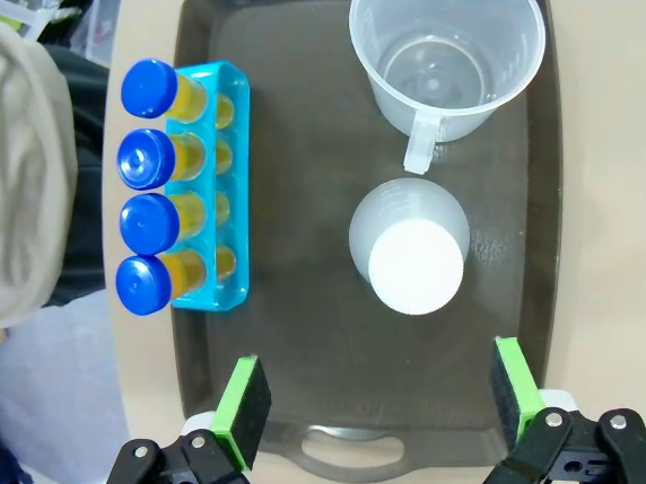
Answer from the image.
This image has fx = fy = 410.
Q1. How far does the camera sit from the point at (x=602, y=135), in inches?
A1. Depth: 10.2in.

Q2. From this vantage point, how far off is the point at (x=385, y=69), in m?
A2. About 0.281m.

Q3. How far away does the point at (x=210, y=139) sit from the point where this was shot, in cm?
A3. Roughly 25.5cm from the viewpoint.

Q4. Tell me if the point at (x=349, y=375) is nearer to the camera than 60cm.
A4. yes

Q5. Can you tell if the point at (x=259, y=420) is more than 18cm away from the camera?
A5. no

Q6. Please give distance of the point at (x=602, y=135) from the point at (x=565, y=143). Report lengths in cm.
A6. My estimate is 3.5cm.

